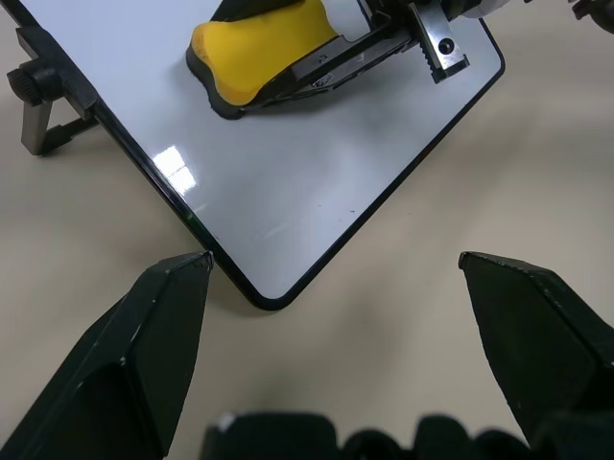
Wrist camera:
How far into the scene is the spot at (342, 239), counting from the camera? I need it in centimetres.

18.3 centimetres

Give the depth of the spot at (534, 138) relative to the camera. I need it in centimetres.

25.0 centimetres

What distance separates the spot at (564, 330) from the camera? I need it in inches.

2.6 inches

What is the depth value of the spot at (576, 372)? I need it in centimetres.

6.3 centimetres

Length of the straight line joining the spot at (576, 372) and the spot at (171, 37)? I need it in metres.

0.174 metres

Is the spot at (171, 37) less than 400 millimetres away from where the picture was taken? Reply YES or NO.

YES

